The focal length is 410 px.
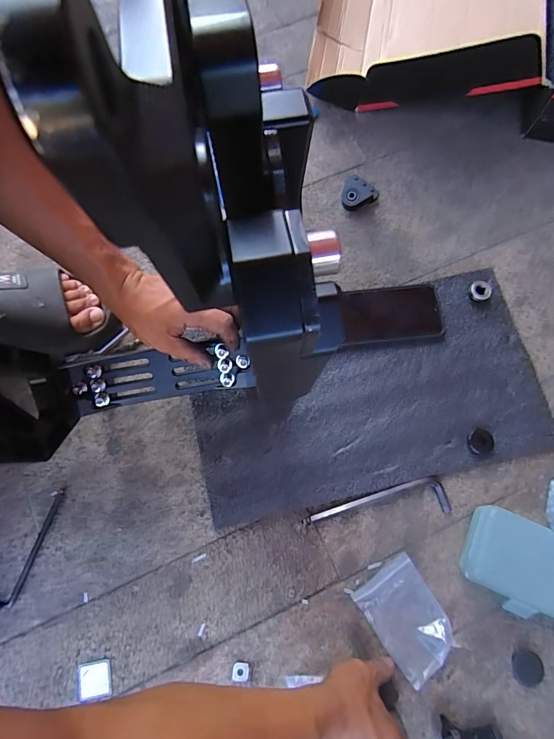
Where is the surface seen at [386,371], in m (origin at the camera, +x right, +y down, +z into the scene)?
(0.141, 0.002, 0.531)

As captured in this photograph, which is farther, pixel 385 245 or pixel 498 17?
pixel 498 17

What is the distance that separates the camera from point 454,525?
49.2cm

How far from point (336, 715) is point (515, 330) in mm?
479

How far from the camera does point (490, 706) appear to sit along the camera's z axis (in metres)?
0.443

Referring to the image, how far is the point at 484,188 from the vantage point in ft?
1.967

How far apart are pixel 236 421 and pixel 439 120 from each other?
1.813 ft

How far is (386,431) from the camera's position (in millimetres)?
513

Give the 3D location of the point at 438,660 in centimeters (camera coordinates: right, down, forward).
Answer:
(17.7, 31.9, 44.9)

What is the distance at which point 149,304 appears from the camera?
0.388m

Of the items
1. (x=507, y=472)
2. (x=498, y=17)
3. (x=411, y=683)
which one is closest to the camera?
(x=411, y=683)

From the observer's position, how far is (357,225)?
588 mm

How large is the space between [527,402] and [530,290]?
0.164 m

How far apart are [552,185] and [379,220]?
10.32 inches

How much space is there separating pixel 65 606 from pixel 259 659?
0.227 m

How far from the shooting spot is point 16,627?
46.0 centimetres

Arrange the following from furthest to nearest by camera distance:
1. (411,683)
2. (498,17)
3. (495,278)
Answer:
(498,17) > (495,278) > (411,683)

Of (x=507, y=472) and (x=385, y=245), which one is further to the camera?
(x=385, y=245)

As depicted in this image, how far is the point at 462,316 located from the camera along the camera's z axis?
0.551 meters

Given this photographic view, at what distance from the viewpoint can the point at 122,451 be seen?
0.507 metres

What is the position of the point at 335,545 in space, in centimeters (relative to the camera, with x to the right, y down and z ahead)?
(7.0, 20.8, 48.6)

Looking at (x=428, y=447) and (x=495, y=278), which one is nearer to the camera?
(x=428, y=447)
